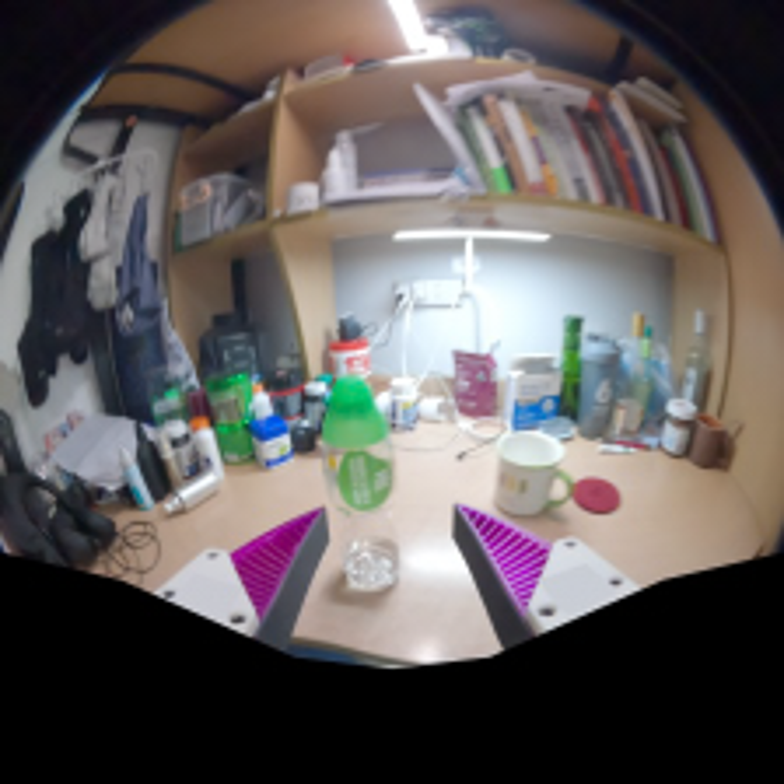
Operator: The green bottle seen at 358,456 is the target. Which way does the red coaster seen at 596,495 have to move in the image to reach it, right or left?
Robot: left
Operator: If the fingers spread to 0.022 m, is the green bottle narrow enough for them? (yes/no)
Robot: no
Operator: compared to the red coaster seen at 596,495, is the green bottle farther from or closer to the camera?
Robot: closer
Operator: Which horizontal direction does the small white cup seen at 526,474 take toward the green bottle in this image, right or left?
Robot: left
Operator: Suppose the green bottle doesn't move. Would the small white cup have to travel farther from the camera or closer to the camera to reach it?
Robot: closer
